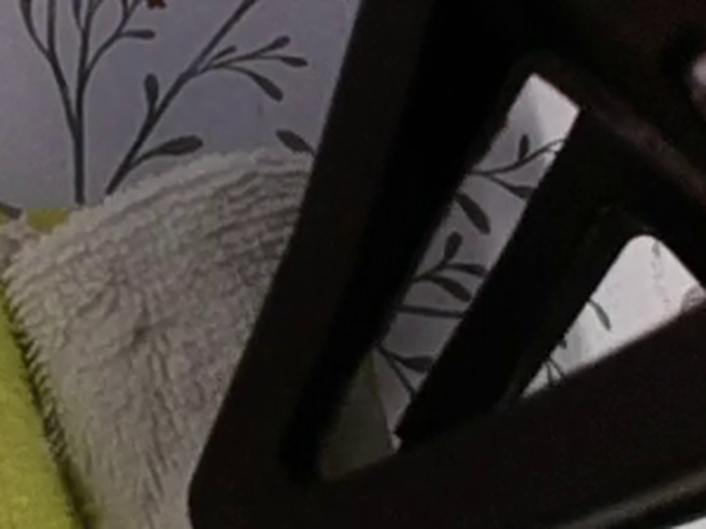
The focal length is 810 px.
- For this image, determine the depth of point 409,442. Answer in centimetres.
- It's about 10 centimetres away.
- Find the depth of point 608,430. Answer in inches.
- The depth is 2 inches.
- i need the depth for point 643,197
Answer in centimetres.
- About 9 centimetres.
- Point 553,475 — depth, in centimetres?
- 6 centimetres.
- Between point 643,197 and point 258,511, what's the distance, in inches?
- They're about 2 inches apart.
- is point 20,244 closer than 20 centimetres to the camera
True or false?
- true
